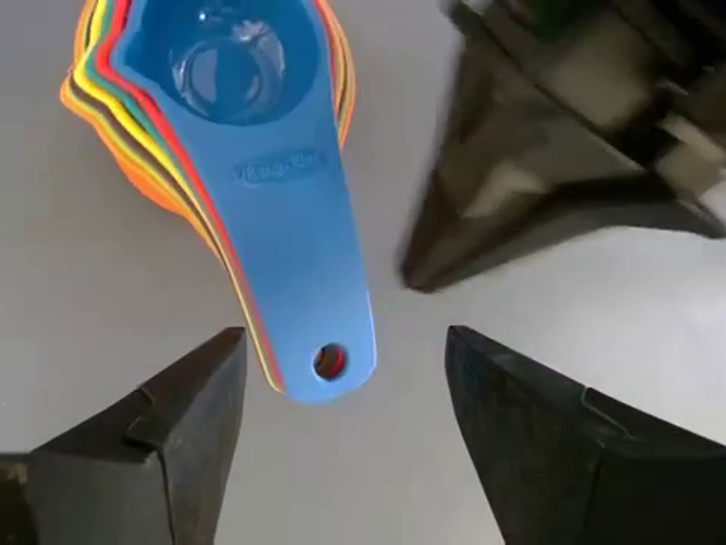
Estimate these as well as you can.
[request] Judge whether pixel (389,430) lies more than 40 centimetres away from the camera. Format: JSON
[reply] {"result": false}
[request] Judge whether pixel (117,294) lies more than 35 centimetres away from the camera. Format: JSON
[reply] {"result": false}
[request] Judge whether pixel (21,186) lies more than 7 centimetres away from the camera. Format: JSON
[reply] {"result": true}
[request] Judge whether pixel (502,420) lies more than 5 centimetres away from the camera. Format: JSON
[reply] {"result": true}
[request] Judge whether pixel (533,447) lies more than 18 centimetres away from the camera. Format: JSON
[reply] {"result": false}
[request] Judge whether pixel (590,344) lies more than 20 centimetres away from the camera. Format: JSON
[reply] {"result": true}
